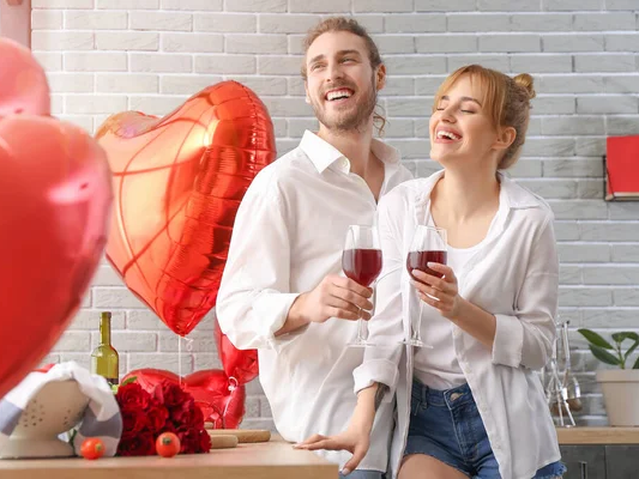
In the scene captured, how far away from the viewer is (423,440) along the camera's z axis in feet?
6.58

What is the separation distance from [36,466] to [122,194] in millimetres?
1774

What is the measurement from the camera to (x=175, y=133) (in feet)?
9.83

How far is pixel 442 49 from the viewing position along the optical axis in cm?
376

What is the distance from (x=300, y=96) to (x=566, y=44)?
1.08 meters

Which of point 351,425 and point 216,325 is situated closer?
point 351,425

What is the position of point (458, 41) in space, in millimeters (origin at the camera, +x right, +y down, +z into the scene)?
(547, -780, 3767)

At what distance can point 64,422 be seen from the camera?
4.89 ft

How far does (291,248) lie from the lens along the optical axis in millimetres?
2402

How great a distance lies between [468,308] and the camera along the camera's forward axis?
1.94m

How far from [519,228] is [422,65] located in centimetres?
177

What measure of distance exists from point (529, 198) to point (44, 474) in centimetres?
127

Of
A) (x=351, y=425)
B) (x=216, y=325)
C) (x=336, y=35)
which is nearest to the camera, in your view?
(x=351, y=425)

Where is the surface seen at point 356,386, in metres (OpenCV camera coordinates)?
(0.08, 0.31, 2.04)

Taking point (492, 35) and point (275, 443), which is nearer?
point (275, 443)

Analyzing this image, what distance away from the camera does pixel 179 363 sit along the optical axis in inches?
139

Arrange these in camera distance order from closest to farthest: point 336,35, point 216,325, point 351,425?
point 351,425
point 336,35
point 216,325

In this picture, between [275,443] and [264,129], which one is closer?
[275,443]

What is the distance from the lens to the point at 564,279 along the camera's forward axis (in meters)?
3.71

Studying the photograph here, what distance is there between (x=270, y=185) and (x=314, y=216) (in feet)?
0.45

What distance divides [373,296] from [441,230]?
19 cm

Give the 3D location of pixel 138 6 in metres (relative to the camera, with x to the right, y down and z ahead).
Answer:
(-0.70, -0.90, 3.68)

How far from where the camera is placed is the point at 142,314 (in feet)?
11.7
